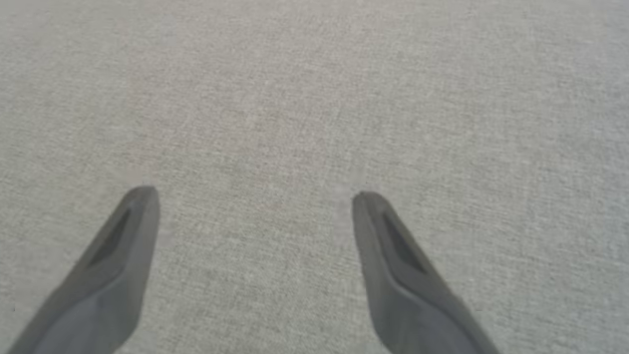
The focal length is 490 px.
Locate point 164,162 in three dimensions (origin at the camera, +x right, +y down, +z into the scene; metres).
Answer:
(-0.067, -0.007, 0.215)

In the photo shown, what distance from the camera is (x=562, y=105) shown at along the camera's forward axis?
237 millimetres

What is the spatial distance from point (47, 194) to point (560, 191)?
209 millimetres

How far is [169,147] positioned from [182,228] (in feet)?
0.161

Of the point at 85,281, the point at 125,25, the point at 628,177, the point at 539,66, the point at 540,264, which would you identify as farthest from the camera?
the point at 125,25

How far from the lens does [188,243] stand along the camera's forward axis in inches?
7.32

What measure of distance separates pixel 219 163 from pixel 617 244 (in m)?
0.150

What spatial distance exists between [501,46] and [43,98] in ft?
0.821

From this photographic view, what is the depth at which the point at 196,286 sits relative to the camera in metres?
0.175

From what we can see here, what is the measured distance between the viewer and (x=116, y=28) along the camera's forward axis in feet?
1.004

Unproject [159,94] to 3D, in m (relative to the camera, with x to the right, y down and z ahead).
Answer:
(-0.081, -0.044, 0.250)

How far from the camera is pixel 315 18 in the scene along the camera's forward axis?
1.006 ft

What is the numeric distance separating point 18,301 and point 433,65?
0.220m

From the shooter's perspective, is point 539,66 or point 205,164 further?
point 539,66

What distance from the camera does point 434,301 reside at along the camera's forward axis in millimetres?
83

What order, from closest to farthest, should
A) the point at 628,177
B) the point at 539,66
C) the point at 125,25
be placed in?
the point at 628,177, the point at 539,66, the point at 125,25

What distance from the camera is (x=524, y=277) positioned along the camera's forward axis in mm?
176

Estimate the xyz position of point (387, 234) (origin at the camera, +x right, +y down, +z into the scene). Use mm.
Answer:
(14, 11, 97)

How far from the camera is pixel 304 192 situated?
0.201 metres

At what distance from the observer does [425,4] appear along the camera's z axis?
317 millimetres

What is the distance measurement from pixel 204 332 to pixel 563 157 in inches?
6.16

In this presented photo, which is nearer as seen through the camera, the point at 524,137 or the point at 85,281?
the point at 85,281

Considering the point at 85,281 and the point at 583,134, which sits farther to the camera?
the point at 583,134
